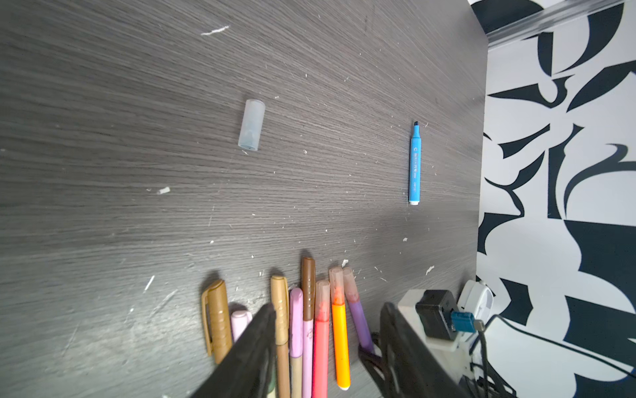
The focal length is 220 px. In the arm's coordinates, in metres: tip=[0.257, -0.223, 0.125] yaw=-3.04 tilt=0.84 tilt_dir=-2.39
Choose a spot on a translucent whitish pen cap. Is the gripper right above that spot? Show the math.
Translucent whitish pen cap: pixel (255, 106)
Where the gripper would land: (230, 258)
Gap right in the picture ≈ 0.015 m
Gap up in the picture ≈ 0.114 m
Picture right, in the arm's axes = (cos(yaw), sin(yaw)) = (cos(-3.04), sin(-3.04)) = (-0.995, -0.101)
Picture up, in the arm's axes = (-sin(yaw), cos(yaw)) = (0.101, -0.995)
Move = gap right × picture right + gap up × picture up = 0.015 × (-0.995, -0.101) + 0.114 × (0.101, -0.995) = (-0.003, -0.115) m
Goal = tip + move = (0.257, -0.223) + (-0.003, -0.115) = (0.254, -0.338) m
Length of the move = √((-0.003)² + (-0.115)²) = 0.115 m
Lined up (within 0.02 m)? 0.115 ≥ 0.02, so no
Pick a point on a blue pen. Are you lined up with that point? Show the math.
Blue pen: pixel (416, 141)
Where the gripper would land: (230, 258)
Gap right in the picture ≈ 0.275 m
Gap up in the picture ≈ 0.123 m
Picture right, in the arm's axes = (cos(yaw), sin(yaw)) = (cos(-3.04), sin(-3.04)) = (-0.995, -0.101)
Picture up, in the arm's axes = (-sin(yaw), cos(yaw)) = (0.101, -0.995)
Move = gap right × picture right + gap up × picture up = 0.275 × (-0.995, -0.101) + 0.123 × (0.101, -0.995) = (-0.261, -0.150) m
Goal = tip + move = (0.257, -0.223) + (-0.261, -0.150) = (-0.004, -0.373) m
Length of the move = √((-0.261)² + (-0.150)²) = 0.301 m
Lined up (within 0.02 m)? 0.301 ≥ 0.02, so no
